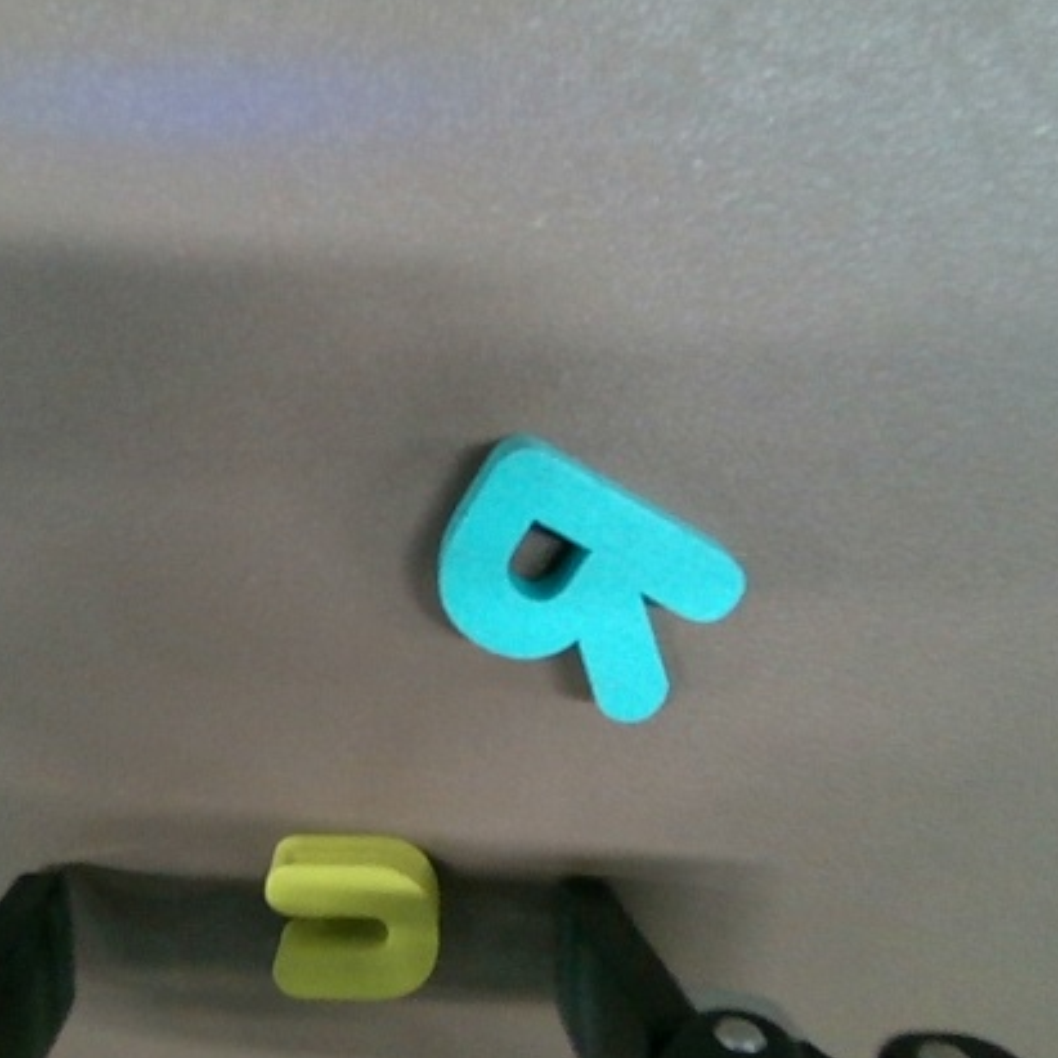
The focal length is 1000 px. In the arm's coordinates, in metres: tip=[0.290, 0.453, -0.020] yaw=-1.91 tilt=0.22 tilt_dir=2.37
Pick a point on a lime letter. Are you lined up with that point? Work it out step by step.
Lime letter: pixel (356, 915)
Spot straight below the gripper: (315, 897)
Gap right in the picture ≈ 0.009 m
Gap up in the picture ≈ 0.015 m
Picture right, in the arm's axes = (cos(yaw), sin(yaw)) = (cos(-1.91), sin(-1.91)) = (-0.333, -0.943)
Picture up, in the arm's axes = (-sin(yaw), cos(yaw)) = (0.943, -0.333)
Move = gap right · picture right + gap up · picture up = 0.009 · (-0.333, -0.943) + 0.015 · (0.943, -0.333) = (0.011, -0.013) m
New position = tip + move = (0.290, 0.453) + (0.011, -0.013) = (0.301, 0.440) m
Length of the move = √(0.011² + (-0.013)²) = 0.017 m
Lined up (within 0.02 m)? 0.017 < 0.02, so yes
